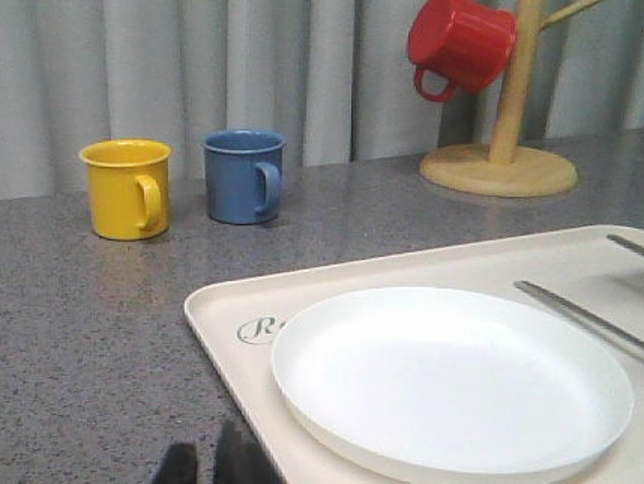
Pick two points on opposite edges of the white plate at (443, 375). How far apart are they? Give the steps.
Physical size ≈ 17.8 cm
Opposite edges: (272, 353), (628, 425)
Apparent size = √((628 - 272)² + (425 - 353)²) = 363 px
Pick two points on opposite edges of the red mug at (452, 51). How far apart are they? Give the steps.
Physical size ≈ 9.3 cm
Opposite edges: (406, 51), (512, 51)
Apparent size = 512 - 406 = 106 px
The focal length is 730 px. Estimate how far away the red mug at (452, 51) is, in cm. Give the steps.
Distance = focal length × physical size / apparent size = 730 × 9.3 / 106 = 64.0 cm
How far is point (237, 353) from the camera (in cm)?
45.2
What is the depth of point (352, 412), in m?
0.389
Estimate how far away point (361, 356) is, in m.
0.439
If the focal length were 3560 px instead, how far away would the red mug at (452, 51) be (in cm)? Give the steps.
Distance = focal length × physical size / apparent size = 3560 × 9.3 / 106 = 312.3 cm
